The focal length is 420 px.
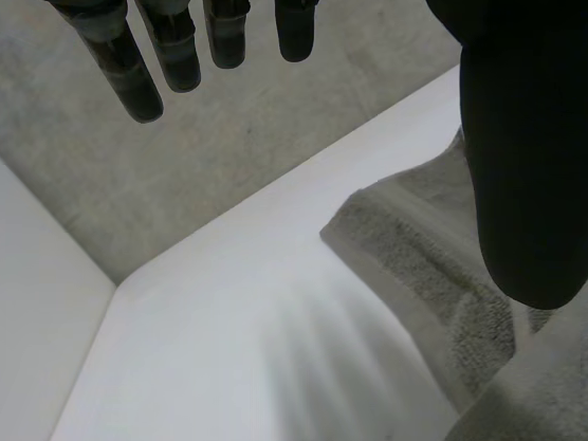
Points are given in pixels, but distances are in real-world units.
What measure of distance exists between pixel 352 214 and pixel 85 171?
0.511 meters

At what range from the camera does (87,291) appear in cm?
66.9

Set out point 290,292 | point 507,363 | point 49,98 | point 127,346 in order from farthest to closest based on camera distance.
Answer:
1. point 49,98
2. point 127,346
3. point 290,292
4. point 507,363

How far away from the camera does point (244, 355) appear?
1.158ft

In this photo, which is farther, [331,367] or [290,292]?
[290,292]

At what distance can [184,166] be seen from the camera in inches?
29.05

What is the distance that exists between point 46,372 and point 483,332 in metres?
0.483

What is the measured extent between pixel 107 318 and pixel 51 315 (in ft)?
0.314

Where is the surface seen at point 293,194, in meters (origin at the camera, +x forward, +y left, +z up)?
(0.648, 0.000, 0.041)

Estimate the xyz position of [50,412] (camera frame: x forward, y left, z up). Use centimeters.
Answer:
(45.6, 26.3, -20.8)

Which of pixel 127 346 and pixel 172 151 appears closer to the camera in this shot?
pixel 127 346

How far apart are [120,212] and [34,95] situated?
0.728 ft

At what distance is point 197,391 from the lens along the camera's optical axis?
0.350 meters

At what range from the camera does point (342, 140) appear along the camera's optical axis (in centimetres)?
75.9

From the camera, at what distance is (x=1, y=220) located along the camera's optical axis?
0.585 m

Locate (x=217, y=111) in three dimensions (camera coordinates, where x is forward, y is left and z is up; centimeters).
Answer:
(72.0, 13.1, 18.8)

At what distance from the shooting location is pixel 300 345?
0.322m

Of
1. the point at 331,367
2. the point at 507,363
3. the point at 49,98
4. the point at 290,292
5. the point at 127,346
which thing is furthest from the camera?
the point at 49,98

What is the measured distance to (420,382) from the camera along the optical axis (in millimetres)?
232

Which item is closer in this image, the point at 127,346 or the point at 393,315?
the point at 393,315

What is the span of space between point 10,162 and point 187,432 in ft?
1.923

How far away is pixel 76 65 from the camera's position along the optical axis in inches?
25.88

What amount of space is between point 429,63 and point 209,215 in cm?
49.8
